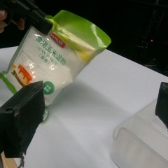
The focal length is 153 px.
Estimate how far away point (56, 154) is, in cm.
24.8
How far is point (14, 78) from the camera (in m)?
0.304
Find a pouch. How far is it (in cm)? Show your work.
Location: (52, 59)
Endpoints: (28, 30), (76, 77)
Size in pixels = √((76 - 28)² + (77 - 30)²) = 67 px
Real size ≈ 12.7 cm
Depth = focal length × real size / size in pixels = 153 × 12.7 / 67 = 29.0 cm
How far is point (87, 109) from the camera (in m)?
0.343
